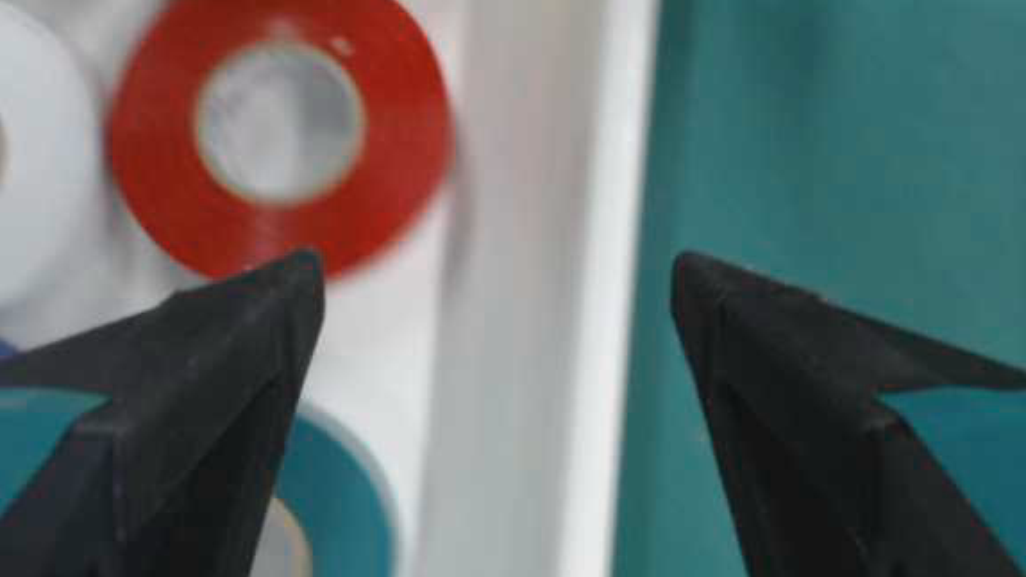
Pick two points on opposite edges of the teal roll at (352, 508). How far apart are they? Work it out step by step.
Actual size ≈ 1.9 cm
Opposite edges: (297, 520), (385, 502)
Size in the image = √((385 − 297)² + (520 − 502)²) = 90 px
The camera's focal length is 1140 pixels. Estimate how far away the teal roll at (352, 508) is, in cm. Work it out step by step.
Distance from the camera = focal length × actual size ÷ size in the image = 1140 × 1.9 ÷ 90 = 24.1 cm
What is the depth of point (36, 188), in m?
0.247
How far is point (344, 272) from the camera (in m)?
0.241
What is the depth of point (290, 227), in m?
0.242
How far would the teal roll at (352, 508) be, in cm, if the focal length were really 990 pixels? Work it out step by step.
Distance from the camera = focal length × actual size ÷ size in the image = 990 × 1.9 ÷ 90 = 20.9 cm
